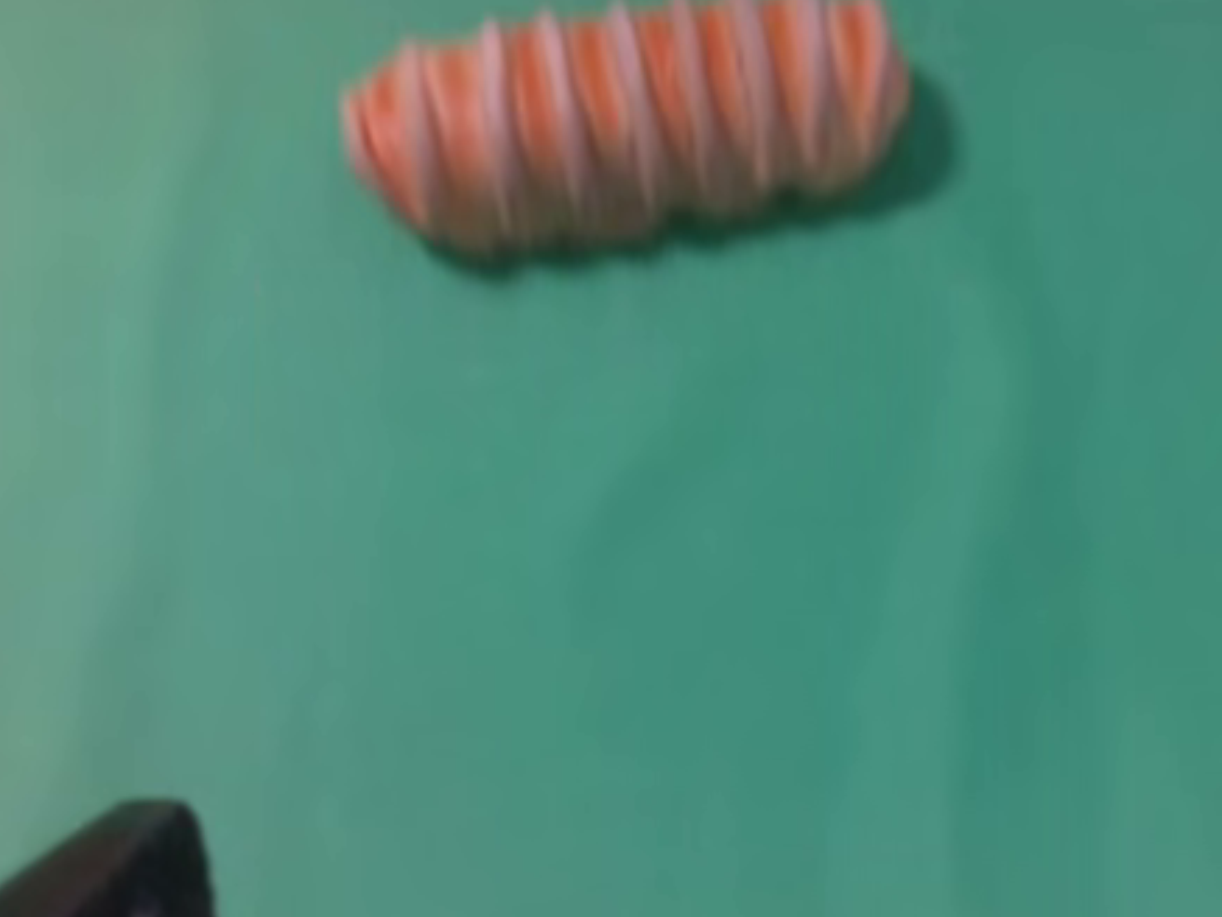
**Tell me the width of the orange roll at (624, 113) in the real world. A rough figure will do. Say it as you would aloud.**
Six centimetres.

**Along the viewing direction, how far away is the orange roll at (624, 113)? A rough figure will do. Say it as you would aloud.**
Forty-two centimetres.

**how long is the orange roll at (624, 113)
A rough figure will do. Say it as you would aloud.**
Fourteen centimetres.

